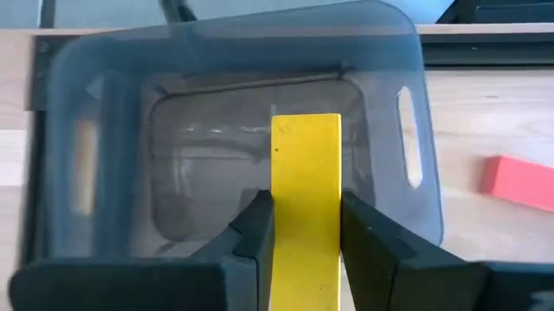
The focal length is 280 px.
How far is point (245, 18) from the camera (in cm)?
15.8
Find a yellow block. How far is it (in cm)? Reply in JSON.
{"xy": [306, 189], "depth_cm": 10.0}
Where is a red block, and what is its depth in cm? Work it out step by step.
Location: (518, 180)
Edge pixels: (516, 201), (525, 162)
Size in the image = √((525 - 516)² + (201 - 162)²) = 40 px
Real size ≈ 2.9 cm
Depth = focal length · real size / size in the image = 280 · 2.9 / 40 = 20.3 cm
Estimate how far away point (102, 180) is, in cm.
19.1
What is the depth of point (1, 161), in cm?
24.3
